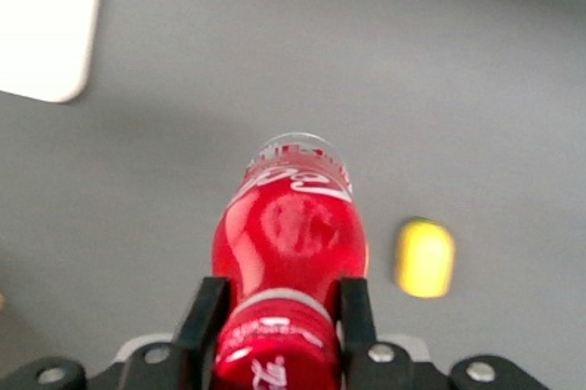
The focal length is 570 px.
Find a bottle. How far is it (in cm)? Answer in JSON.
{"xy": [281, 315], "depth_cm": 11.6}
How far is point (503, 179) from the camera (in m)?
0.60
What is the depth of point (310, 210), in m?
0.16
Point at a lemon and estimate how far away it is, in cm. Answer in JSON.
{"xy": [423, 259], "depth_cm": 57.6}
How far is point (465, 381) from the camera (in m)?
0.10
